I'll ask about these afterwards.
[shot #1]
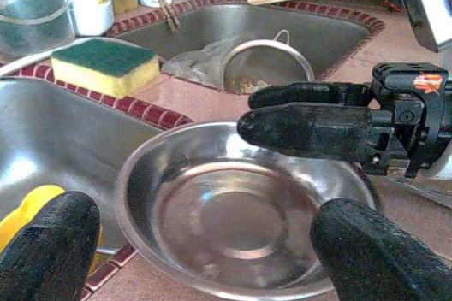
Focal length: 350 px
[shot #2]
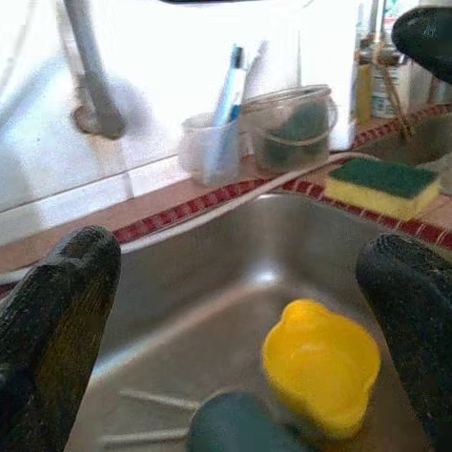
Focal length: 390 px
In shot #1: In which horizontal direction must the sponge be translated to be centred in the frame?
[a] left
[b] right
[b]

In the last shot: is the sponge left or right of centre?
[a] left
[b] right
[b]

